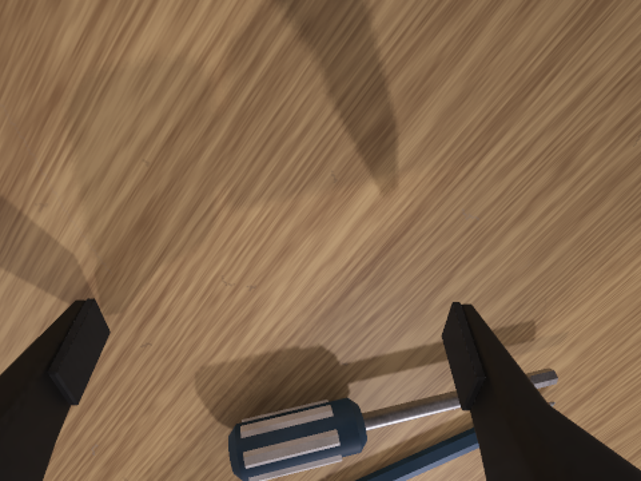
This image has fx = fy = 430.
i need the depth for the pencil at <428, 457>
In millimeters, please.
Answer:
183 mm
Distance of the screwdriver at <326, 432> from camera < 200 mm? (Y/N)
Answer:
Y
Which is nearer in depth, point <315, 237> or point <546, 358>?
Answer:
Point <315, 237>
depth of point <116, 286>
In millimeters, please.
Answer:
118 mm
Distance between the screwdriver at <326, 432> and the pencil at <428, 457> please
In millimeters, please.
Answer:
64 mm
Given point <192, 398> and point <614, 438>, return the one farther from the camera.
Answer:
Point <614, 438>
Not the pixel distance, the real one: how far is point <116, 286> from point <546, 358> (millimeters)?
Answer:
160 mm
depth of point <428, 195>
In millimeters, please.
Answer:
125 mm
